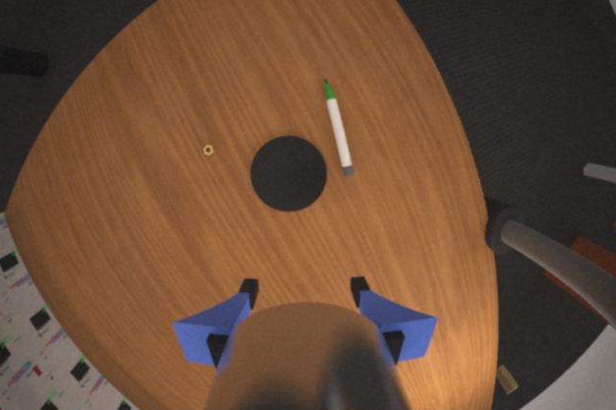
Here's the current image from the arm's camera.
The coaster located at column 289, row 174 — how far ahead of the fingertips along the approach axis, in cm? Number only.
18.7
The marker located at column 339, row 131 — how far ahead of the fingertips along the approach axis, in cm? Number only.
17.6
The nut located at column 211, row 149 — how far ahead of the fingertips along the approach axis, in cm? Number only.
18.6
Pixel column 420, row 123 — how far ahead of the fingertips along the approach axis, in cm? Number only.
18.6
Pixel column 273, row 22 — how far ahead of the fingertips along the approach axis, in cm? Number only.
18.8
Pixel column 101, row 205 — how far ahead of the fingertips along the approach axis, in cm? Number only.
20.0
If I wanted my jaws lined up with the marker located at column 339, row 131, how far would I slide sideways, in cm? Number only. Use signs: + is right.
4.7
